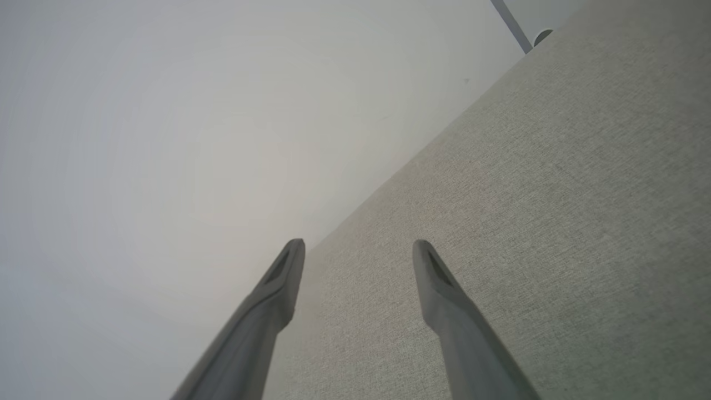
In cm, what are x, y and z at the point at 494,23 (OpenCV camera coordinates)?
(24.4, -31.1, 47.6)

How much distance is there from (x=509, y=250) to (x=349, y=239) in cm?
23.9

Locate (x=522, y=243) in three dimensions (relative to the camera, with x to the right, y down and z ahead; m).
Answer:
(0.114, 0.030, 0.188)

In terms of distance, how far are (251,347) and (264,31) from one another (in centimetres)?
56.3

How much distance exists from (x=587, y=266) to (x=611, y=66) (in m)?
0.179

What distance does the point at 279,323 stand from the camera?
85 millimetres

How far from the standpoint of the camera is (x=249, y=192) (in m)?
0.661

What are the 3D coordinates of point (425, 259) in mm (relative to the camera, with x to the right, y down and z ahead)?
(23, 20, 92)

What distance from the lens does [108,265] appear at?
31.58 inches

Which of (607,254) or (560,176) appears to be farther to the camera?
(560,176)

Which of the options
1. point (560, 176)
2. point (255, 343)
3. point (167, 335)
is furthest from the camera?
point (167, 335)

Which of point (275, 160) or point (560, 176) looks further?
point (275, 160)

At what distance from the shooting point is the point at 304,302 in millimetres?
388

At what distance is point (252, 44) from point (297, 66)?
89mm

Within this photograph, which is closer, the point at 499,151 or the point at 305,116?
the point at 499,151

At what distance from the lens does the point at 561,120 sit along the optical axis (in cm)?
22.4

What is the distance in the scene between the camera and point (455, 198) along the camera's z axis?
0.867ft

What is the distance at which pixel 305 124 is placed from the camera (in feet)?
1.895

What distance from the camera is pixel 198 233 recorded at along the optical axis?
72.8 cm

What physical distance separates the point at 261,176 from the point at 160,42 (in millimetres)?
317

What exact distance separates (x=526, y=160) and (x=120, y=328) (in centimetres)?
125.8

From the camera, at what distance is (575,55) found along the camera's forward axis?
0.261 metres

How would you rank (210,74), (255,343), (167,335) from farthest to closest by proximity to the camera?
1. (167,335)
2. (210,74)
3. (255,343)
